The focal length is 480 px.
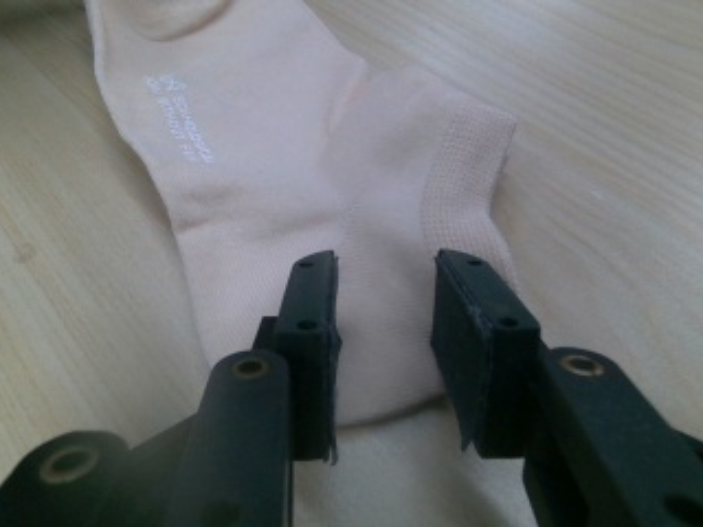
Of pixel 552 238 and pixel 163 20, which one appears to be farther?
pixel 163 20

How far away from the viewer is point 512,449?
76 millimetres

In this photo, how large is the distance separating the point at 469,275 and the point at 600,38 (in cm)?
15.0

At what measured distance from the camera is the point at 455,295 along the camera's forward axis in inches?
3.27

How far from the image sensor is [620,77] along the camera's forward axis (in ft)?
0.556

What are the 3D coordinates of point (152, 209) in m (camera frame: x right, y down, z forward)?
(-0.055, -0.015, 0.131)

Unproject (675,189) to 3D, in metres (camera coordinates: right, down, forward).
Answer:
(0.095, -0.022, 0.141)

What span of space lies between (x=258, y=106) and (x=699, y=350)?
0.453 ft

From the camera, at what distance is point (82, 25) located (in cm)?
18.8

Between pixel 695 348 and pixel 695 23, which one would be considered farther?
pixel 695 23

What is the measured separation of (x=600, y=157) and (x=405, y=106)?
0.067 m

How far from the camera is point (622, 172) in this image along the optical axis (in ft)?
0.474

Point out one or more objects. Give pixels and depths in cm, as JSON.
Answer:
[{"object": "flat sock", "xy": [286, 187], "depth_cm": 12.1}]

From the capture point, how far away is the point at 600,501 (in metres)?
0.051

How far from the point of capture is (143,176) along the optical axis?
5.46 inches

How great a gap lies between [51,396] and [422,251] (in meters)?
0.090

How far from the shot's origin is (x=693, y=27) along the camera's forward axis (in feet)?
0.610
